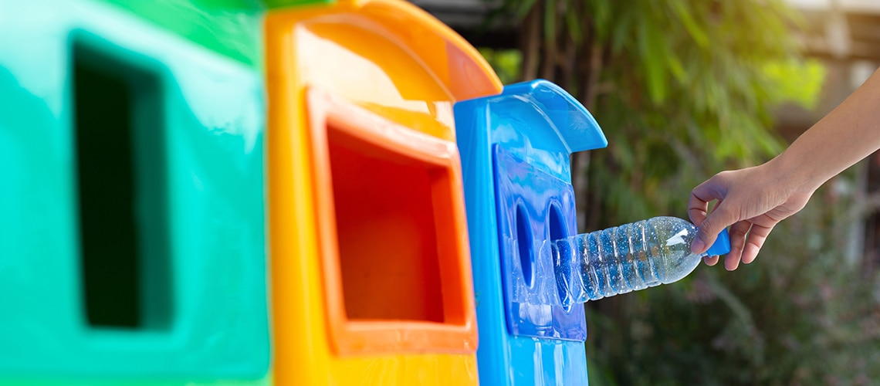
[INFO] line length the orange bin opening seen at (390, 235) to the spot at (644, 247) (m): 0.37
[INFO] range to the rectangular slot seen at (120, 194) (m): 1.01
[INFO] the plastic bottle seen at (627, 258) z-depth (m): 1.52
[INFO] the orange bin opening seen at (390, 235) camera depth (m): 1.28
